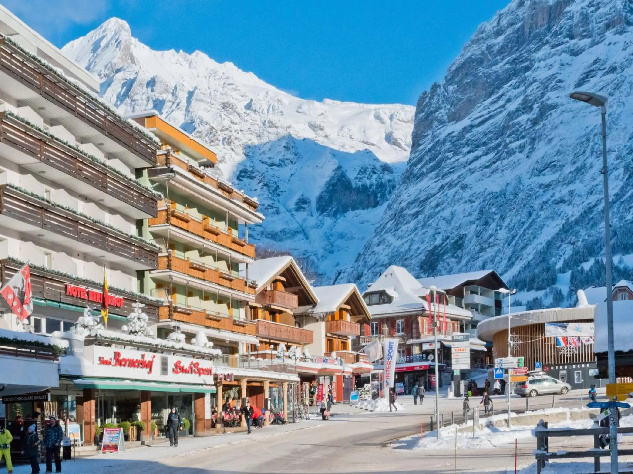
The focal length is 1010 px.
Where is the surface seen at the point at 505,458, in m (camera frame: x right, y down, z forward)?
(6.63, 7.80, 35.49)

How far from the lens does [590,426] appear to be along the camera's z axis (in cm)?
4606

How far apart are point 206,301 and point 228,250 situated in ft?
13.6

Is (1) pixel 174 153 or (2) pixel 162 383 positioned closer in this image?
(2) pixel 162 383

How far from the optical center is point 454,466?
108 ft

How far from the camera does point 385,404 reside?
6975 centimetres

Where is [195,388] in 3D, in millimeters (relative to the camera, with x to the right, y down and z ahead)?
(-6050, 7589, 50431)

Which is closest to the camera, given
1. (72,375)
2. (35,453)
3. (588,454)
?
(588,454)

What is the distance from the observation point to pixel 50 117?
1907 inches

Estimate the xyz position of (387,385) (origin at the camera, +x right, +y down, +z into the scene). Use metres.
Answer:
(4.87, 10.27, 69.56)

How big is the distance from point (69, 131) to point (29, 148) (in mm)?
7650

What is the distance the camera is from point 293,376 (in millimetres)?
65112

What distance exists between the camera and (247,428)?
51.0m

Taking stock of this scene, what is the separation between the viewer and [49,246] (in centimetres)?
4757

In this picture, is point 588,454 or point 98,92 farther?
point 98,92

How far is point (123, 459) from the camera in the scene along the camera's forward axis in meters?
36.2

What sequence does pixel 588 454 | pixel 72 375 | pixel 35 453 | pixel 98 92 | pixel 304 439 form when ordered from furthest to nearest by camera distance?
pixel 98 92 → pixel 304 439 → pixel 72 375 → pixel 35 453 → pixel 588 454

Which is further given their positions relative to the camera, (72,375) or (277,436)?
(277,436)

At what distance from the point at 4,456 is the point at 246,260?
138ft

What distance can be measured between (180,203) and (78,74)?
12512mm

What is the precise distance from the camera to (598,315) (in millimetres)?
24757

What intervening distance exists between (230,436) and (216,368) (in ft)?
20.9

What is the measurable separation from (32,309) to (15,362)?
23.7 ft
